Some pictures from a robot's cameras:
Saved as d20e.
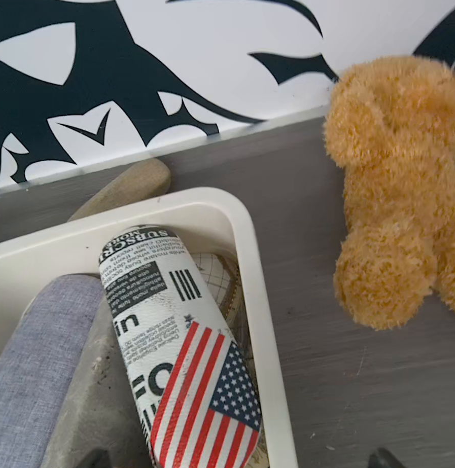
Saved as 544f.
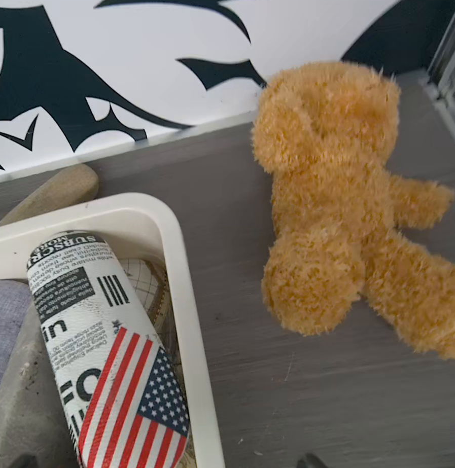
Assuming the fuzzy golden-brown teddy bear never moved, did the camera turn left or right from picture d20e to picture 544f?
right
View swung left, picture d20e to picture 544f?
no
